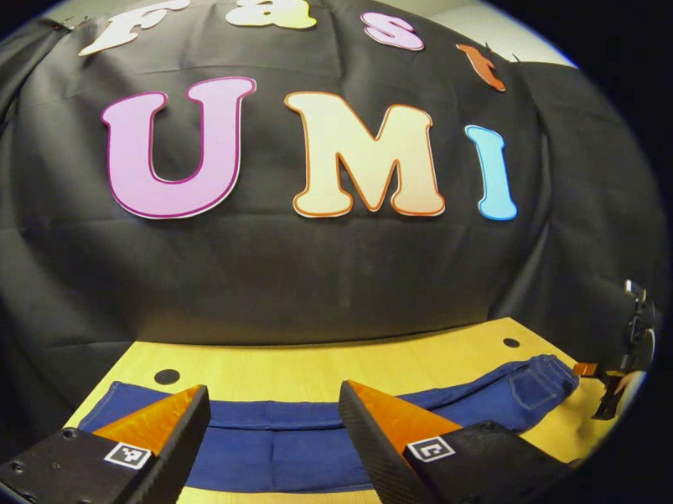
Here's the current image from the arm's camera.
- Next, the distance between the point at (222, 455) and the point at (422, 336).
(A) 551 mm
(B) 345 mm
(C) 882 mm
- (A) 551 mm
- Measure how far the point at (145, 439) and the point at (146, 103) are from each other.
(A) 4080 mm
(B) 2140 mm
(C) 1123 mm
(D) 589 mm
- (D) 589 mm
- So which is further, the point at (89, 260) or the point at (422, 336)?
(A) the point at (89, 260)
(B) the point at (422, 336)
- (B) the point at (422, 336)
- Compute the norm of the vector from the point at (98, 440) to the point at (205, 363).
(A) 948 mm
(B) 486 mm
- (B) 486 mm
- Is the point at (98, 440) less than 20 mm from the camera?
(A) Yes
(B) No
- (B) No
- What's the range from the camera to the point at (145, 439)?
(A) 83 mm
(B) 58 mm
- (B) 58 mm
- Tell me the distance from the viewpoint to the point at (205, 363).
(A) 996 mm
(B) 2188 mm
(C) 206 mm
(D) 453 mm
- (D) 453 mm
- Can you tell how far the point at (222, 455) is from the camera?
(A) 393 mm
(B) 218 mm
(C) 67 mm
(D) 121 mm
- (B) 218 mm
